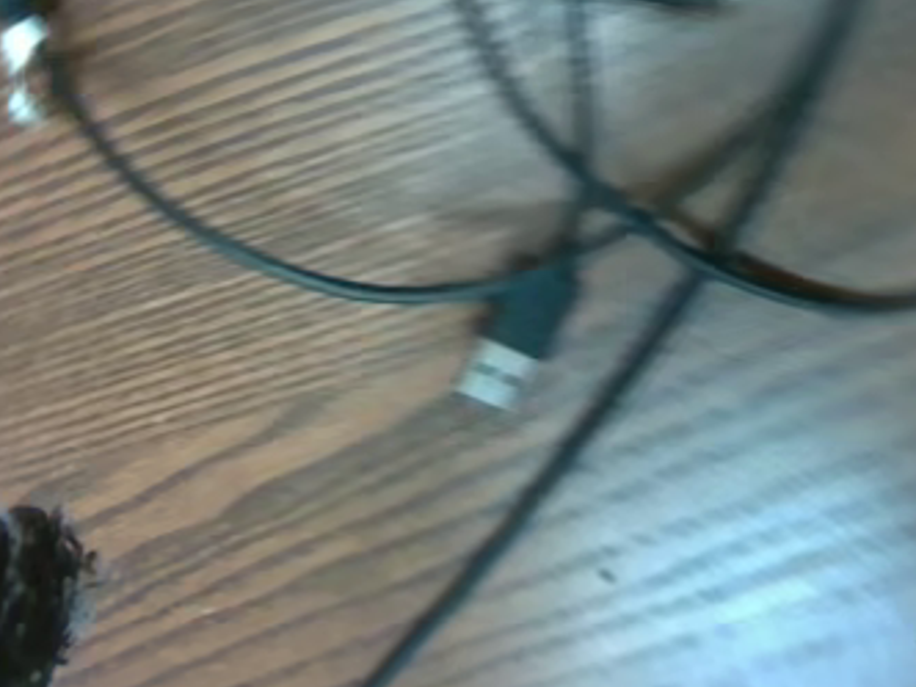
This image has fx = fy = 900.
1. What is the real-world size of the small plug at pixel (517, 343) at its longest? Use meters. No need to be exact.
0.03 metres
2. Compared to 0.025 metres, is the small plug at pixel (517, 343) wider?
No
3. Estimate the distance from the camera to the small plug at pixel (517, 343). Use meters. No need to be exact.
0.18 metres
